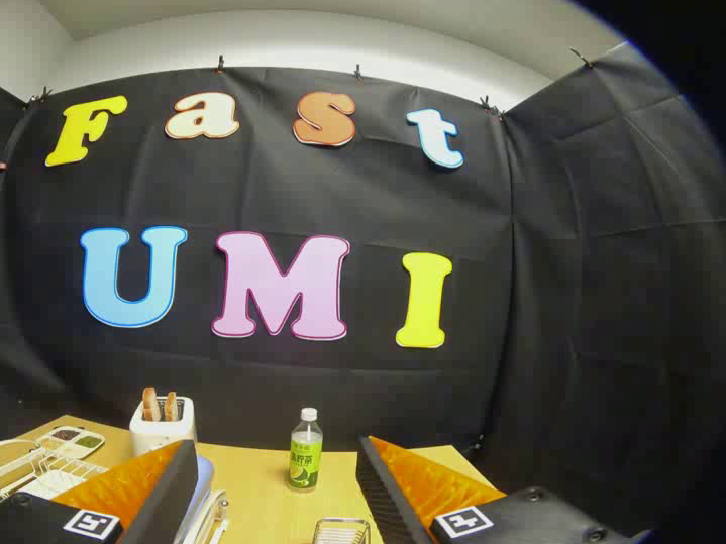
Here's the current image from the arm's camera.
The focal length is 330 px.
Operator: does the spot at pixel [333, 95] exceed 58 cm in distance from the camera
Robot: yep
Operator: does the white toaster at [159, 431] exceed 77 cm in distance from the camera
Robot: nope
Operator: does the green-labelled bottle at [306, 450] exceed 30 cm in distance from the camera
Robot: yep
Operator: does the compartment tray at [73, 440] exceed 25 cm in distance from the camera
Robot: yep
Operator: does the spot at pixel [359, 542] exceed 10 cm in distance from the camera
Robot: yep
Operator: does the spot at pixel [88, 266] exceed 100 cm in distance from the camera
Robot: nope
